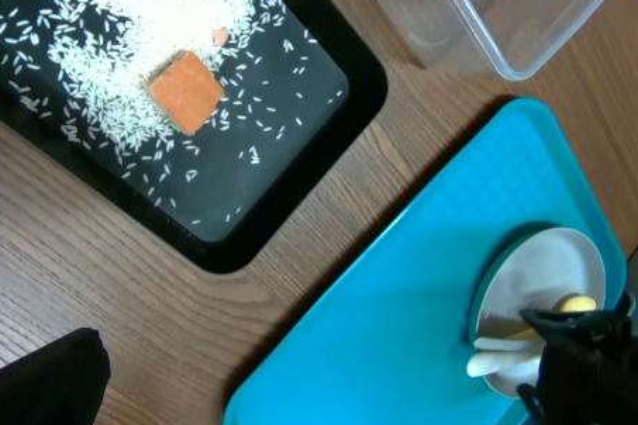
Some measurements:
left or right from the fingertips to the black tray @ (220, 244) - Left.
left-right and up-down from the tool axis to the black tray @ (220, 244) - Left 7.6 cm and down 11.0 cm.
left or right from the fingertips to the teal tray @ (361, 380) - Right.
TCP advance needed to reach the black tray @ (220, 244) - 21.3 cm.
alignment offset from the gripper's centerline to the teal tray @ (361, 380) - Right 3.4 cm and down 26.3 cm.
